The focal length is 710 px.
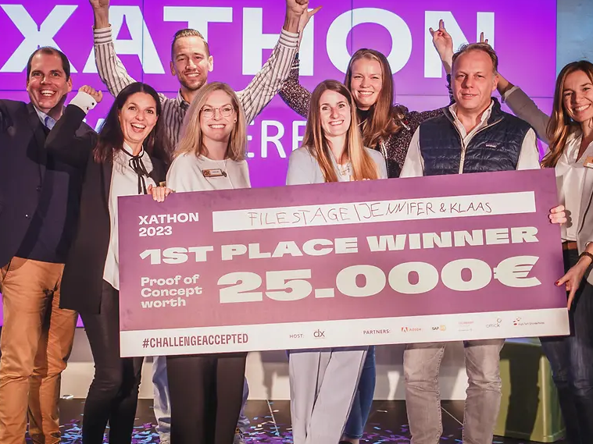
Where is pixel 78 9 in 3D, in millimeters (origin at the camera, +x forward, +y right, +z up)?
(4354, -1340, 1307)

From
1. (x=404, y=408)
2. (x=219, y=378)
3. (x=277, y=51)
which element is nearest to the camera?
(x=219, y=378)

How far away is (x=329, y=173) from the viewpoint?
274 centimetres

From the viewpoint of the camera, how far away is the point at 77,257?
2728 millimetres

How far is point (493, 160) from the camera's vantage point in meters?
2.80

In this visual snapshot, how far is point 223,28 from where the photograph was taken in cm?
439

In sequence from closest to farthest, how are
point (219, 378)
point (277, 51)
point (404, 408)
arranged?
point (219, 378) < point (277, 51) < point (404, 408)

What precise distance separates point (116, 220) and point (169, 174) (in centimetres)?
27

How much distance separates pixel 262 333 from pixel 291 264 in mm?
284

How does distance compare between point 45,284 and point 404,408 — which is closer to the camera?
point 45,284

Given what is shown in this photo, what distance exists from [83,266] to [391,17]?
8.71 ft

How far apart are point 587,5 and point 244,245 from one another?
3.21m

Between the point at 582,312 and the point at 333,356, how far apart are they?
3.19 ft

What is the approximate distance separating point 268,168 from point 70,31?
1478 mm

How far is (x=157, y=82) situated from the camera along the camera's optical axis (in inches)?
174

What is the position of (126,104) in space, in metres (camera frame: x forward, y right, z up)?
(2.79, -0.67, 0.46)

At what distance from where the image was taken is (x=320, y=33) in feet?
14.6

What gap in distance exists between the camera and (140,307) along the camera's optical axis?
8.78 ft

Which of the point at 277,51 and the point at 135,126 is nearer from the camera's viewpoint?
the point at 135,126

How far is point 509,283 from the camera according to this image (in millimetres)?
2714

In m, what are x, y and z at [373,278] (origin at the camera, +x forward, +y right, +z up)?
(2.71, 0.29, -0.21)

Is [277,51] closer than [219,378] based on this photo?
No

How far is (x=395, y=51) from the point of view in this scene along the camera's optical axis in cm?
446
